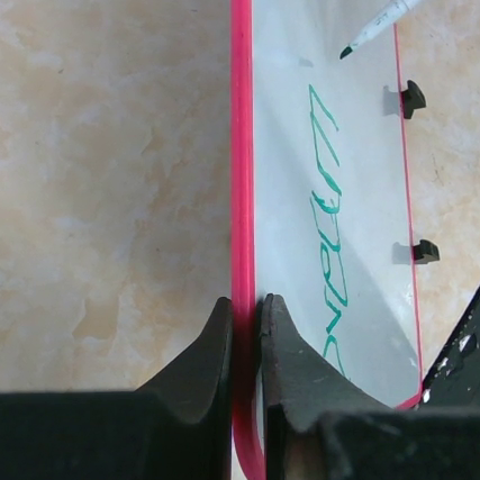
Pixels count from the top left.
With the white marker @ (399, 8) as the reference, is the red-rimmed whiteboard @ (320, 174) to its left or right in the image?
left
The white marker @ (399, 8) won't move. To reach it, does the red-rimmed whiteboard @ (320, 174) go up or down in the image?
up
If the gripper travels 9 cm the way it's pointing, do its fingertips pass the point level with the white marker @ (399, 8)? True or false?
false
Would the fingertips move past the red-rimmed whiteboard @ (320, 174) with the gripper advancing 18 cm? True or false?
true
